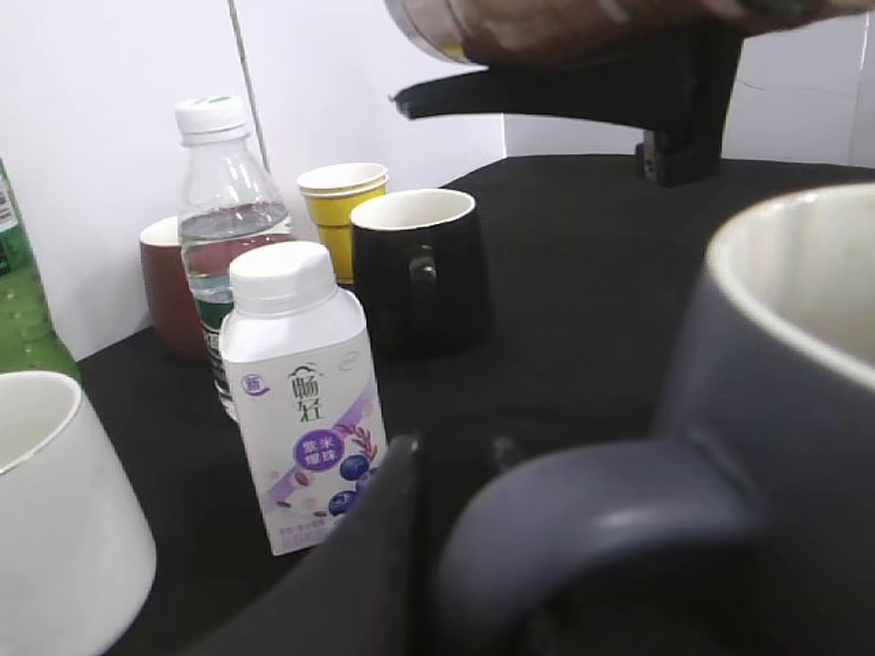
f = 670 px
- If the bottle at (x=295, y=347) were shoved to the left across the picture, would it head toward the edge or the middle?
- the edge
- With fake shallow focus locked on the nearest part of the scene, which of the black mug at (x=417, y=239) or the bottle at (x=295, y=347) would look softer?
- the black mug
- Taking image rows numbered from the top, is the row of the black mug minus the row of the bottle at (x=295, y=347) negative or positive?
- negative
